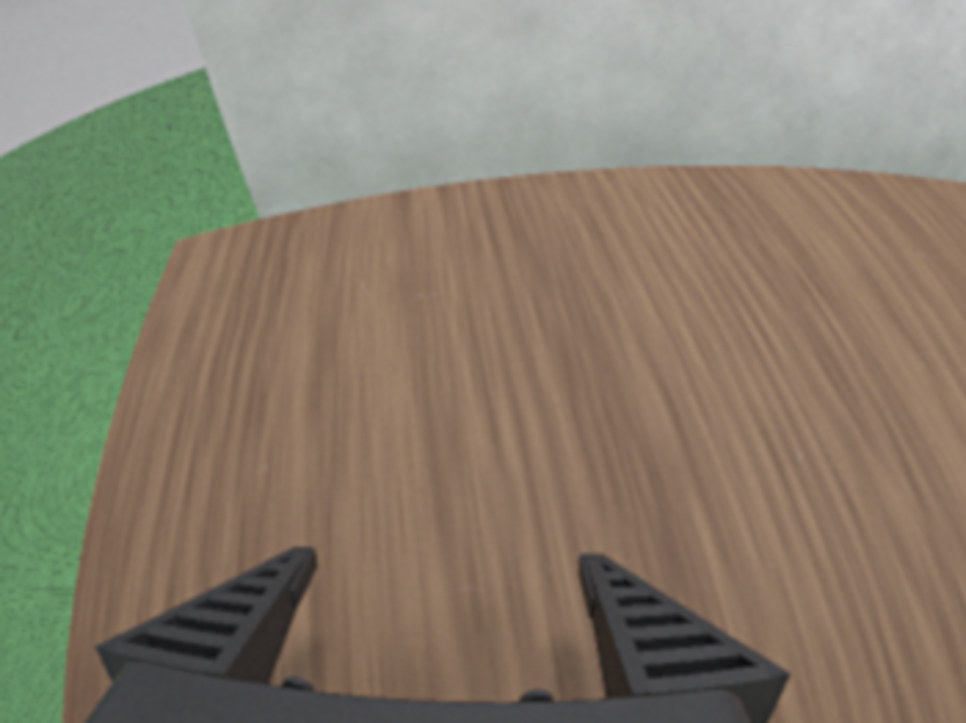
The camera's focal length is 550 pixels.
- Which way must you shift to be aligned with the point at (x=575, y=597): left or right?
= right
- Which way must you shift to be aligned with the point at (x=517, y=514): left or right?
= right
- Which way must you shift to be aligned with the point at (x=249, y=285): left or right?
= left
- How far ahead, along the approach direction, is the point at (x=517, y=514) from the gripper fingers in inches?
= 1.5
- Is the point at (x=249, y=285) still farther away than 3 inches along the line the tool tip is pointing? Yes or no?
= yes
